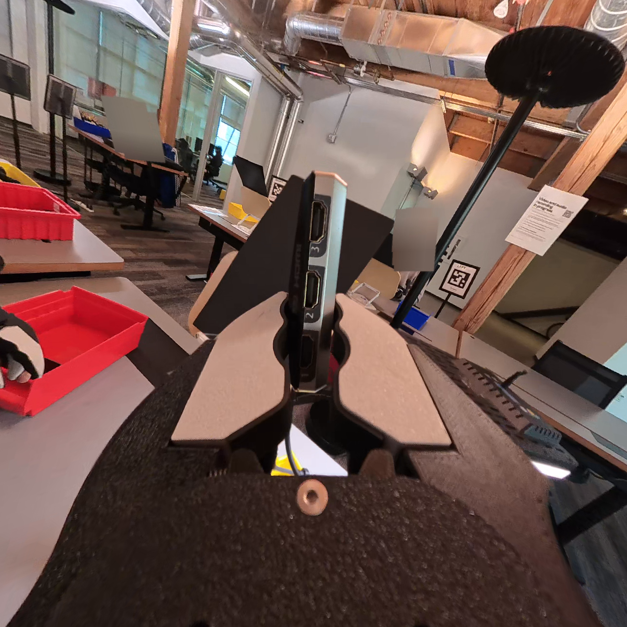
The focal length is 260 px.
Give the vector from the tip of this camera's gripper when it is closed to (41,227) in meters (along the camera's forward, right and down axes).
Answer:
(0.733, -0.906, -0.278)

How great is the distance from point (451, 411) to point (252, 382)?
0.06m

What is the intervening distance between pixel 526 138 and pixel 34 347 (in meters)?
6.67

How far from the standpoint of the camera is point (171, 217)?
4.22m

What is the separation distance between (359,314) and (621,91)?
9.497 ft

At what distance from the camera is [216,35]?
11.473 ft

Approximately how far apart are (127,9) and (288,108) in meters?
2.60

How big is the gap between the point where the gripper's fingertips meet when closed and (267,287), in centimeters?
46.9

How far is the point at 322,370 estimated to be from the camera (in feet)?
0.38

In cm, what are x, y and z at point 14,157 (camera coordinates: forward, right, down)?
(368.6, -419.3, -218.5)

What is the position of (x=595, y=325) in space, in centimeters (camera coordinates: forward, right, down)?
(398.6, 427.7, 18.6)

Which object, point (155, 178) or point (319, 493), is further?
point (155, 178)

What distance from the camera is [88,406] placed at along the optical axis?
1.809ft

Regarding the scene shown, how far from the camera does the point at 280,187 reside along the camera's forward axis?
324.4 cm

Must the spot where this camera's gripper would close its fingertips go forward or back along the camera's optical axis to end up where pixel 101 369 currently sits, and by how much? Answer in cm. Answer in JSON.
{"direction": "forward", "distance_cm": 47.7}

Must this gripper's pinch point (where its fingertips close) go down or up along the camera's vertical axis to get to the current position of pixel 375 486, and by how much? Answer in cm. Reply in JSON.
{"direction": "down", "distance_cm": 4.2}

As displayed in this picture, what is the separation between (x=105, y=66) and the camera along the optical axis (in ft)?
15.39

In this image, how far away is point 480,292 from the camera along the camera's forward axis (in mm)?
2259

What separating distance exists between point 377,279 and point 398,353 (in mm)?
1771

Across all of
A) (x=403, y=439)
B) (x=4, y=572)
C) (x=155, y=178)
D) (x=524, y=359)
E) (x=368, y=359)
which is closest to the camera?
(x=403, y=439)

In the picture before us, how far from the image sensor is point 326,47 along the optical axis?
11.718 ft

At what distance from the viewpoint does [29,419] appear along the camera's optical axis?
19.29 inches

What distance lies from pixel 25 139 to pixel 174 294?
5.41 meters

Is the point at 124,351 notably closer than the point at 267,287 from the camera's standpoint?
No

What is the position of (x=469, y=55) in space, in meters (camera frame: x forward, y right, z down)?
(2.226, 1.319, -2.187)

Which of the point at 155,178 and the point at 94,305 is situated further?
the point at 155,178

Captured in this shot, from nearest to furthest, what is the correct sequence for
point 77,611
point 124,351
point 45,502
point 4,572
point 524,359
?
point 77,611 → point 4,572 → point 45,502 → point 124,351 → point 524,359
